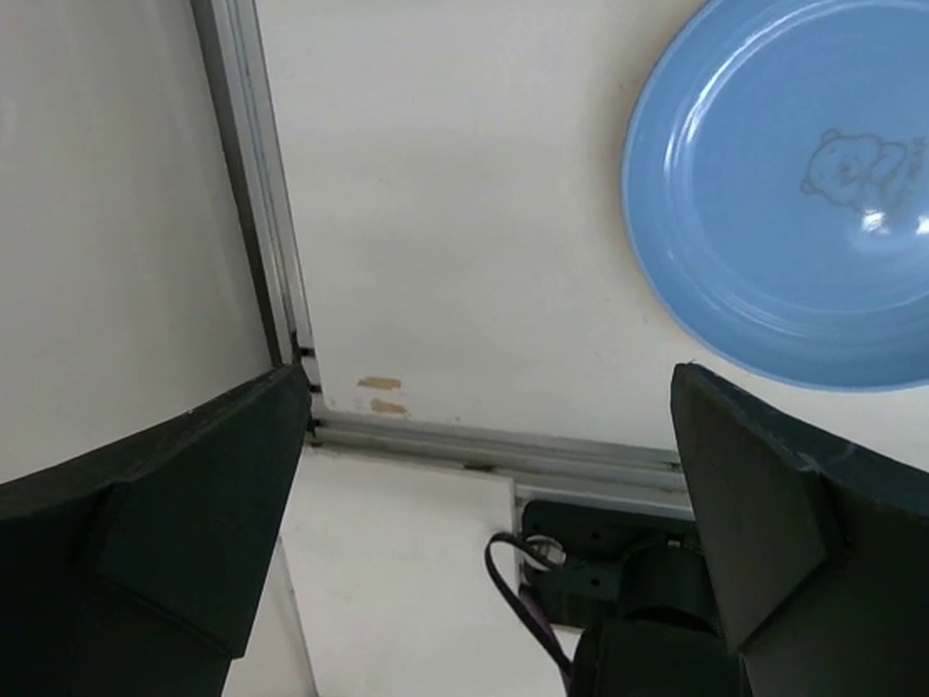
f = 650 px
(1) Would you say the blue plate near (841, 147) is left or right of the gripper? Return JSON.
Solution: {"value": "right"}
(2) How far must the end effector move forward until its tips are level with the metal rail near (256, 147) (centimeters)? Return JSON.
Solution: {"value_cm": 25.2}
(3) The metal rail near (256, 147), relative to the gripper: left side or right side? Return JSON.
Solution: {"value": "left"}
